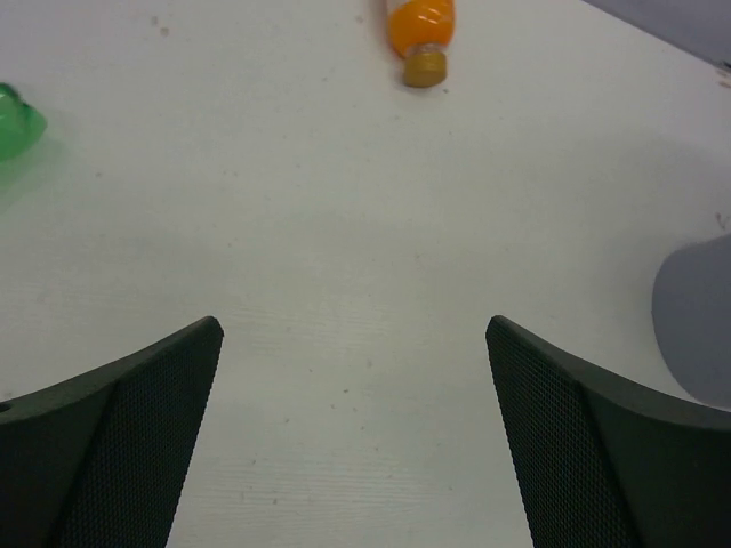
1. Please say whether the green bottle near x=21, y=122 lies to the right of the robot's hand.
no
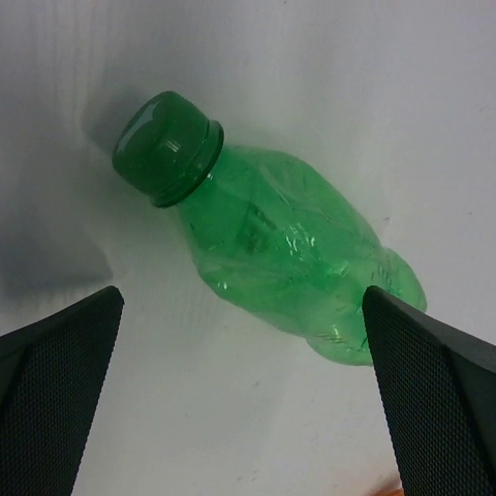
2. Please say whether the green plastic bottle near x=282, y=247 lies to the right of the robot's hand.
yes
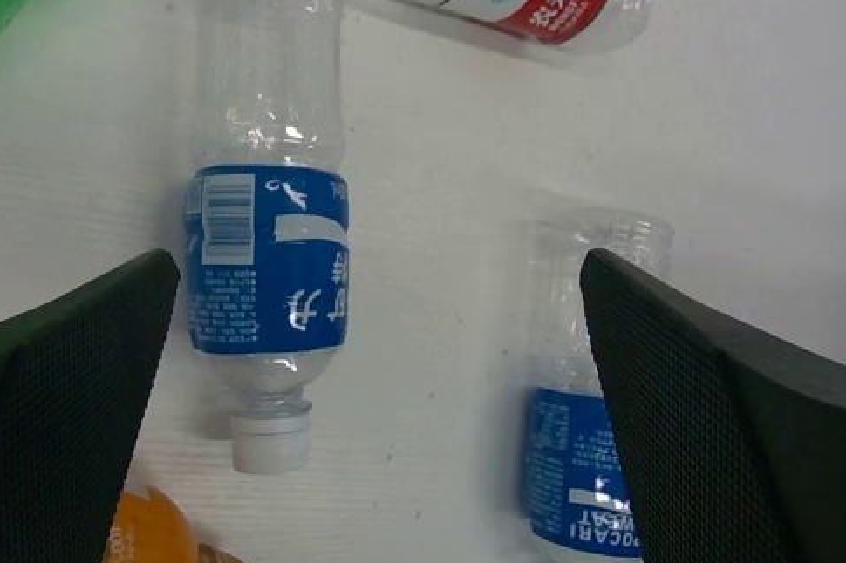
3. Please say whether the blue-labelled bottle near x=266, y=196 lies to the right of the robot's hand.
no
